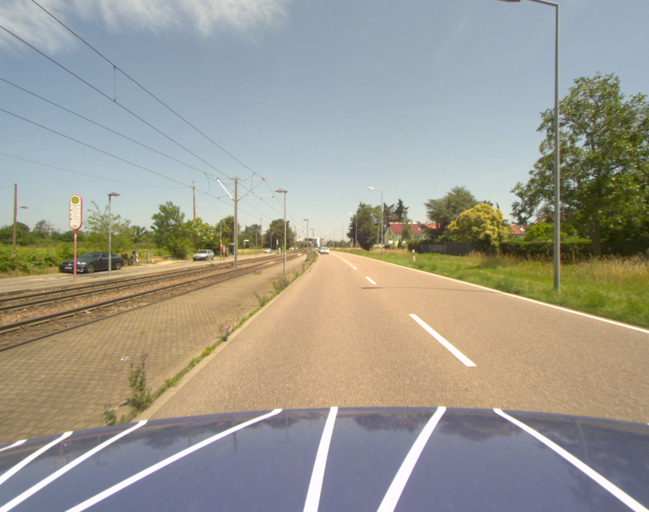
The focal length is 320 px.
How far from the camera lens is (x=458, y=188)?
5647cm

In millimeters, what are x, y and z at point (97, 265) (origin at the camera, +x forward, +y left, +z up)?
(22981, 15939, -685)

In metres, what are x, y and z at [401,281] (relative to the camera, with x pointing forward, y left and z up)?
(14.10, -3.45, -1.14)

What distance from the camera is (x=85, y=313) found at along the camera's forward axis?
8.75 m

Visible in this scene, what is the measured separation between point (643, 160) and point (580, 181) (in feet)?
17.5

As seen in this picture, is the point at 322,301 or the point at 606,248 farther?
the point at 606,248

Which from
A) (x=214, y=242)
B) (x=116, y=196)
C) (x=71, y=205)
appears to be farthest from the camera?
(x=214, y=242)

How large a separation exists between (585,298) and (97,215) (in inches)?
1268

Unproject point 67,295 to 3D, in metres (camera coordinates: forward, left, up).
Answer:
(12.41, 9.69, -1.50)

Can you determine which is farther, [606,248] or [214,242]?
[214,242]

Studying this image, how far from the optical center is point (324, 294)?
36.0 ft

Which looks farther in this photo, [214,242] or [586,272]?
[214,242]

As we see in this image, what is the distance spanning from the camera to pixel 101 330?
613 cm

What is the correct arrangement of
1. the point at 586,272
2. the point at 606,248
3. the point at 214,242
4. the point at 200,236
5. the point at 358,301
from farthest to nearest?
the point at 214,242 → the point at 200,236 → the point at 606,248 → the point at 586,272 → the point at 358,301

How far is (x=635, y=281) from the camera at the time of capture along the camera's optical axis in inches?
391

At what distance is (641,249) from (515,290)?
14.1 meters

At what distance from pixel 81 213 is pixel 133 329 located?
1161cm

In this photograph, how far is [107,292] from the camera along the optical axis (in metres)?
12.5

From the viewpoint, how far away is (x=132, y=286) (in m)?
13.9

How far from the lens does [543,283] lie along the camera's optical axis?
38.1ft

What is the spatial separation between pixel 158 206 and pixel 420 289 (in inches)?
1502

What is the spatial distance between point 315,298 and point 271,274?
8.12 metres

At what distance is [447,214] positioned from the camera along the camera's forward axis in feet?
168
